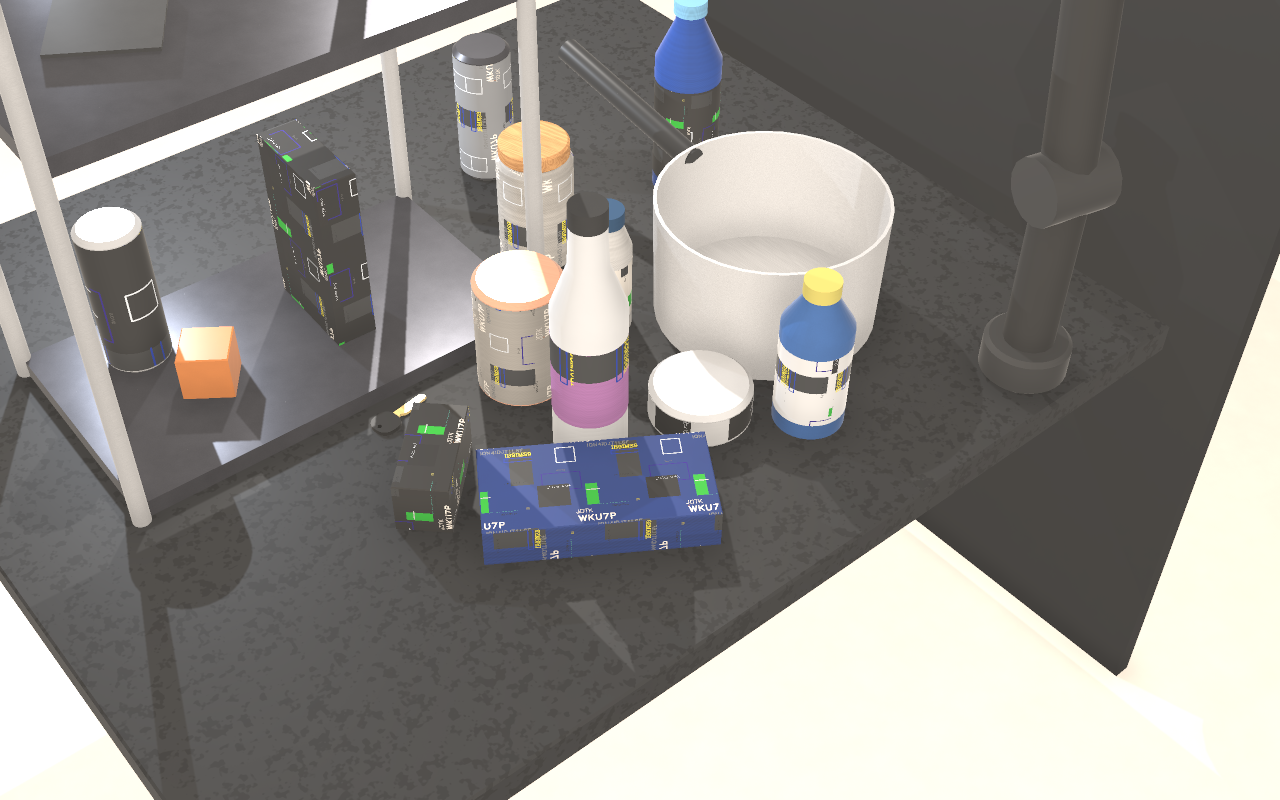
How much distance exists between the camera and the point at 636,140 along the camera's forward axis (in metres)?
1.575

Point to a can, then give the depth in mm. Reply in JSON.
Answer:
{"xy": [122, 288], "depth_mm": 1234}

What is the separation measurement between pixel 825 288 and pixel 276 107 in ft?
5.655

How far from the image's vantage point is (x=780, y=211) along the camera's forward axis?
1.438m

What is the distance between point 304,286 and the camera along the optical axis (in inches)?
52.37

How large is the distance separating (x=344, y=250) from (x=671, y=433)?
0.981ft

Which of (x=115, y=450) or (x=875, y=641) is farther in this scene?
(x=875, y=641)

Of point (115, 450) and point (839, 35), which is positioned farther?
point (839, 35)

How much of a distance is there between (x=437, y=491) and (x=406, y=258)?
1.041 ft

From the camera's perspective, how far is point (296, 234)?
1291 mm

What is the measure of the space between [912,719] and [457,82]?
88.0 centimetres

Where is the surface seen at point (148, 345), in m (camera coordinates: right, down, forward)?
(-0.396, -0.044, 1.280)

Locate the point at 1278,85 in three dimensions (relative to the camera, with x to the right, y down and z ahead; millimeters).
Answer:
(538, -265, 1337)

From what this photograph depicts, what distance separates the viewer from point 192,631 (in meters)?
1.126

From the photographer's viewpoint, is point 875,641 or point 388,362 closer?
point 388,362

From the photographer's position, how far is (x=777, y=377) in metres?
1.257

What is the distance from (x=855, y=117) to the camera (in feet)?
5.814

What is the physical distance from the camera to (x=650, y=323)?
1374 mm
